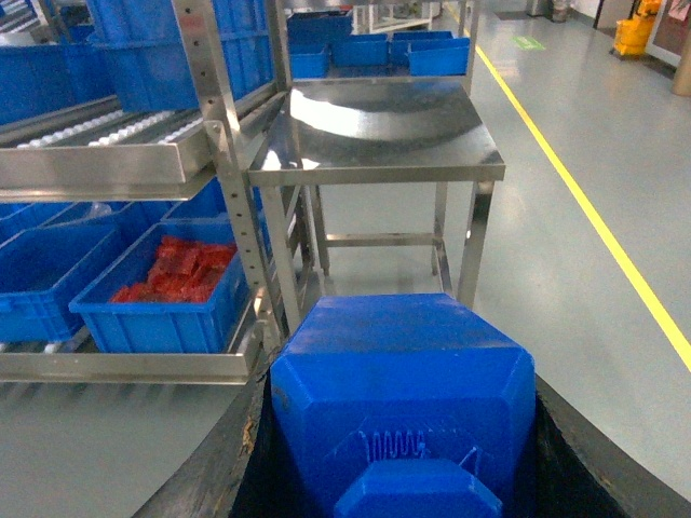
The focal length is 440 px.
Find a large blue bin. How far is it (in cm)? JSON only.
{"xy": [406, 378], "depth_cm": 7.1}
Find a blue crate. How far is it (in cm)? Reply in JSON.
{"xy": [145, 326], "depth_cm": 107.3}
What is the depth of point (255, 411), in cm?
7.0
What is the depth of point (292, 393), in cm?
7.3
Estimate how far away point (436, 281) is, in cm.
188.2
